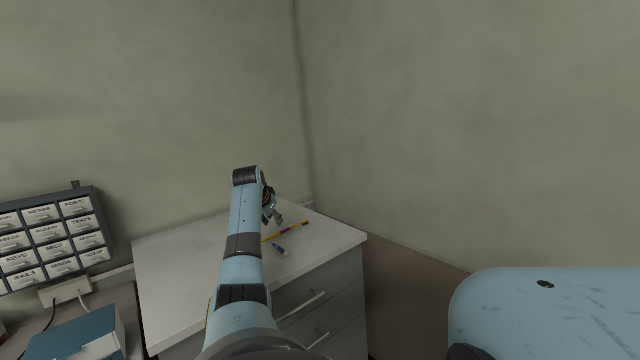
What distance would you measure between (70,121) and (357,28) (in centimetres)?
101.4

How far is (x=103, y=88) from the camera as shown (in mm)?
856

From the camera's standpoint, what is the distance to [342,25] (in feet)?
3.342

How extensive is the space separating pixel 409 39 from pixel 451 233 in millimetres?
644

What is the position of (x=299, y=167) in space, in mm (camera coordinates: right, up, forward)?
(-109, 67, 1383)

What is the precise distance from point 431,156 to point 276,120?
736mm

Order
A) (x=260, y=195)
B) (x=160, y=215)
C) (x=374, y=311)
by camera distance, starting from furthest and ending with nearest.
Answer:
1. (x=374, y=311)
2. (x=160, y=215)
3. (x=260, y=195)

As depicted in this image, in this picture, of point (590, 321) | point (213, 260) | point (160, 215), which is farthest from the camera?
point (160, 215)

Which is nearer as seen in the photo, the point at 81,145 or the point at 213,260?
the point at 213,260

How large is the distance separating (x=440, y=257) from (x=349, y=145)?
1.865 ft

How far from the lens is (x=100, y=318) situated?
65.0 centimetres

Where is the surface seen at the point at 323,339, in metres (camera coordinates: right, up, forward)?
(0.010, -0.469, 0.762)

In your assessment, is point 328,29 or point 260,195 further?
point 328,29

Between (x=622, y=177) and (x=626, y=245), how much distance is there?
149mm

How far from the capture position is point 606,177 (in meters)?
0.554

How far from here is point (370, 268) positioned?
1.224 meters

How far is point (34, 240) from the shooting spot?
71.7 centimetres

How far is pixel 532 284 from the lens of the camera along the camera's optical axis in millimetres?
116

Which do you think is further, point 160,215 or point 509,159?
point 160,215

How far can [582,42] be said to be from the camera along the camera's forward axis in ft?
1.755

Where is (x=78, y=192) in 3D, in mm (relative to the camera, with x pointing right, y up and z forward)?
(-731, -38, 785)

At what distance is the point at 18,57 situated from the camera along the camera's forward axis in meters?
0.736

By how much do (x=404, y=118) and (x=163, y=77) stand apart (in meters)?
0.885
